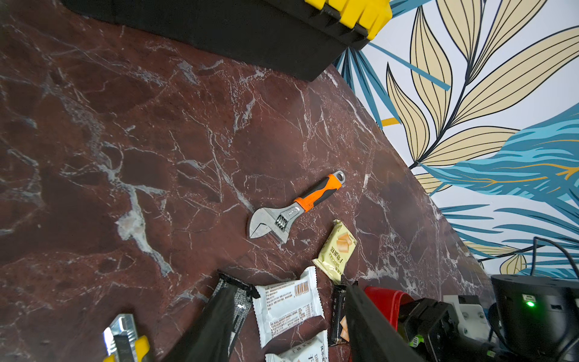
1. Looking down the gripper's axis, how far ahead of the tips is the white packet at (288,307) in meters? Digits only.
0.087
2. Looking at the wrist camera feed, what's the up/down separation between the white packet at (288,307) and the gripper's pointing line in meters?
down by 0.144
